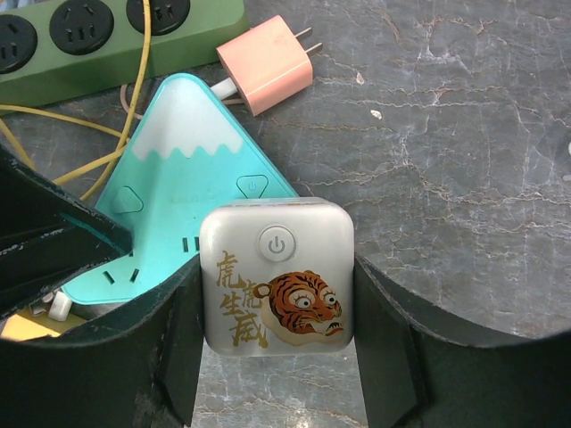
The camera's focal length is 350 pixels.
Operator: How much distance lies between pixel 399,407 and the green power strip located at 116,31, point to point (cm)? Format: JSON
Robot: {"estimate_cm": 22.5}
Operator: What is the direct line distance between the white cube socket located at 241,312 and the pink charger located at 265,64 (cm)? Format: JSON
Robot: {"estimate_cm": 14.1}
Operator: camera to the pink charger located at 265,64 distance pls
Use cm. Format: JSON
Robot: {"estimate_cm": 19.6}
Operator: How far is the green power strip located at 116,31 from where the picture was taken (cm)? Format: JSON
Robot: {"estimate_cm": 19.7}
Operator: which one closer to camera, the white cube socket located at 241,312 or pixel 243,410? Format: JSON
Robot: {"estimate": "white cube socket located at 241,312"}
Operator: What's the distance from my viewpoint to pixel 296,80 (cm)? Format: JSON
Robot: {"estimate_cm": 19.8}
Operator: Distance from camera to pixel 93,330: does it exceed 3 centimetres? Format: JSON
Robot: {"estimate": true}
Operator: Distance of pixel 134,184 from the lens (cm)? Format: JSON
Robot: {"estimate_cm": 17.7}
